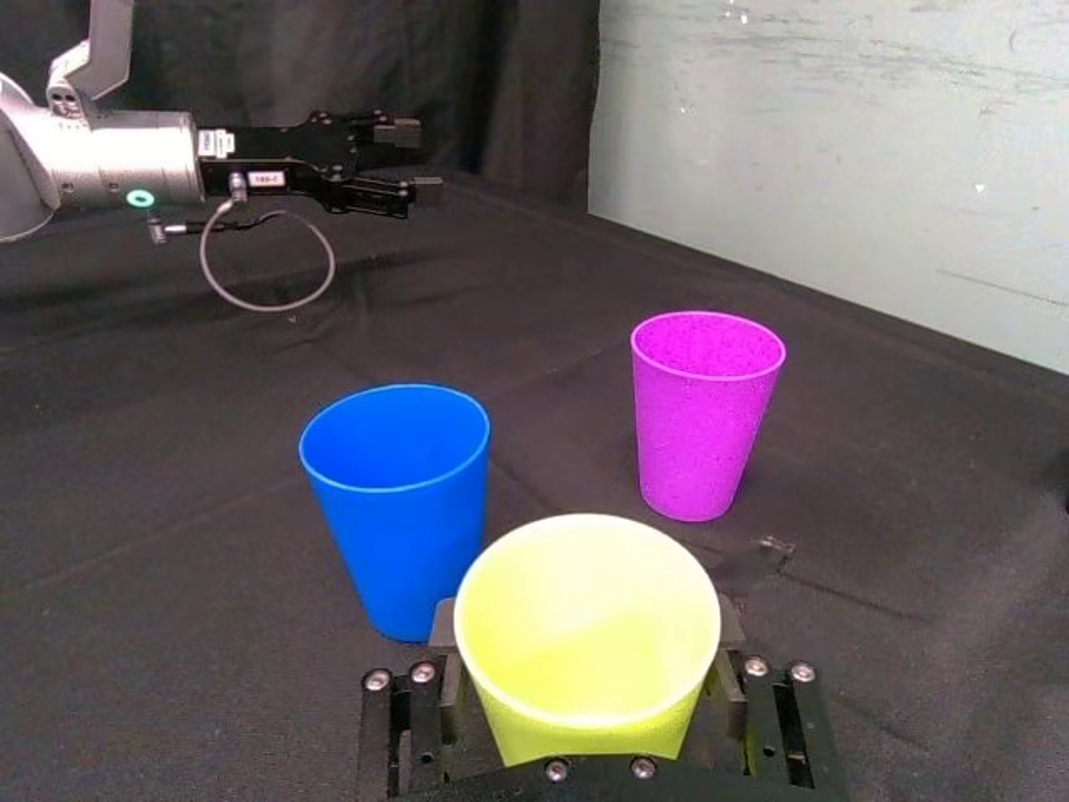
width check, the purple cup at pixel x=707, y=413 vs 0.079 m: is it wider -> no
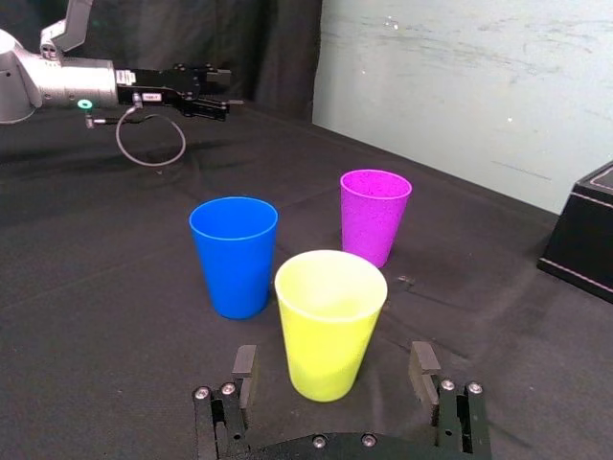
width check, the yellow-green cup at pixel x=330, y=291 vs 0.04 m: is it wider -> yes
